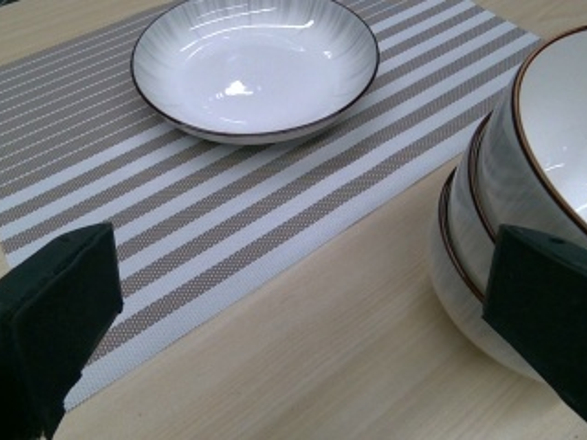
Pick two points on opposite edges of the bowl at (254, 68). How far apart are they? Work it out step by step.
Physical span ≈ 17.2 cm
Edges: (132, 72), (375, 72)
Apparent span = 375 − 132 = 243 px
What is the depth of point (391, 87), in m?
0.314
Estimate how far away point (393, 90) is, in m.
0.313
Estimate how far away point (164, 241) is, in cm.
24.3
